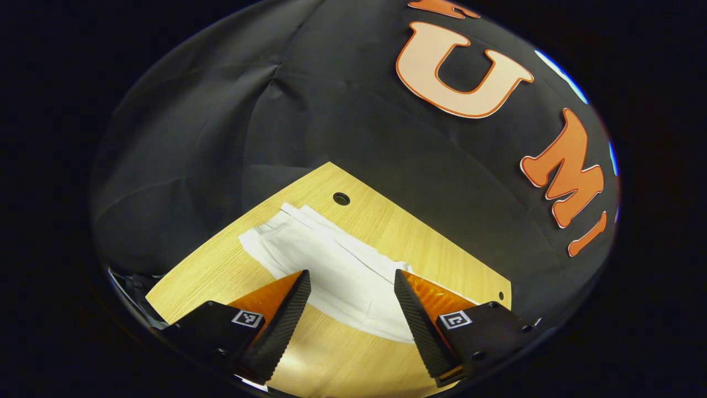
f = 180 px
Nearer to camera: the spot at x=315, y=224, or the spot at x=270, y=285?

the spot at x=270, y=285

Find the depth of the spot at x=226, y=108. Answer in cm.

33.0cm

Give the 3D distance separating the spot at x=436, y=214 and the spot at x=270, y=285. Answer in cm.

59.0cm

